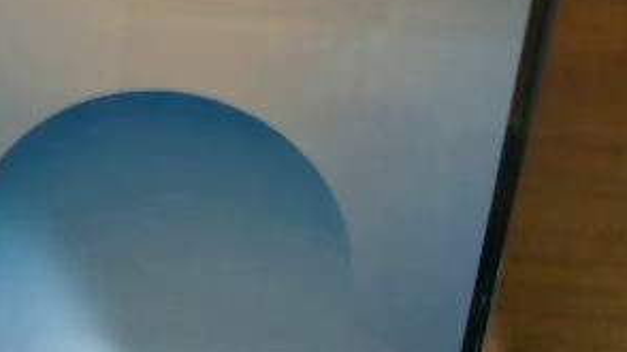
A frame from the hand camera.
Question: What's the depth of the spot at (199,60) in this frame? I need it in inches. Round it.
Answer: 3

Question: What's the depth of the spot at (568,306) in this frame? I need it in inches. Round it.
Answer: 4

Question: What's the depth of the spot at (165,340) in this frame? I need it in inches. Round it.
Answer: 3

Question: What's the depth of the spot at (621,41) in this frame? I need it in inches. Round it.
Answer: 3

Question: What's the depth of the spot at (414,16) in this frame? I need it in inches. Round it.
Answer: 3

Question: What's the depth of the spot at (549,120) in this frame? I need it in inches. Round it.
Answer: 3

